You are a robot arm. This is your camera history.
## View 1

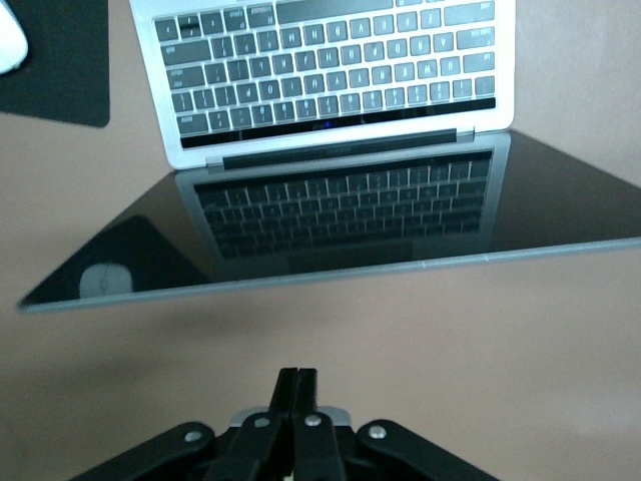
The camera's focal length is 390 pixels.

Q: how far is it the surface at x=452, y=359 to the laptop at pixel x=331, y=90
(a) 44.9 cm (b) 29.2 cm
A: (b) 29.2 cm
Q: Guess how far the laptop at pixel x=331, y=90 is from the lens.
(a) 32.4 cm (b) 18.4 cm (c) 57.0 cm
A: (a) 32.4 cm
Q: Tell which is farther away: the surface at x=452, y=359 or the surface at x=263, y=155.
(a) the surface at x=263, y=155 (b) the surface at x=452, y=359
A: (b) the surface at x=452, y=359
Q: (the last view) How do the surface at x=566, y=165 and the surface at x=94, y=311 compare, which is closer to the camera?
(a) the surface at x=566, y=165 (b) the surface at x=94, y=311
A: (a) the surface at x=566, y=165
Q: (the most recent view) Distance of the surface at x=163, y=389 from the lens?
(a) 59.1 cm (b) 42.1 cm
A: (b) 42.1 cm
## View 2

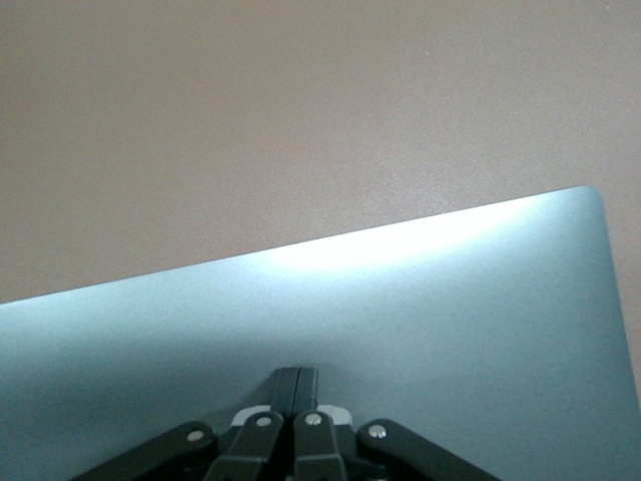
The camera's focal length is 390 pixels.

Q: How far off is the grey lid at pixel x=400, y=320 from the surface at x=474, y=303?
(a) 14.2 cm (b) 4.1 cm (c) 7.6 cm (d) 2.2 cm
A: (b) 4.1 cm
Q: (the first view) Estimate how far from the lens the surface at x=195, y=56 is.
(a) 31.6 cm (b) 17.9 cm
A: (a) 31.6 cm
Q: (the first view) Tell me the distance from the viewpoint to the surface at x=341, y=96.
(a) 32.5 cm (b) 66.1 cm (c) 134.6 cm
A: (a) 32.5 cm
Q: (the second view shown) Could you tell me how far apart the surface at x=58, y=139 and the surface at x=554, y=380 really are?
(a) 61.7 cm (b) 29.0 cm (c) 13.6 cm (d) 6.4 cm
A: (b) 29.0 cm
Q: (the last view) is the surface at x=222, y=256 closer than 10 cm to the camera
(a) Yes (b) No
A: (b) No
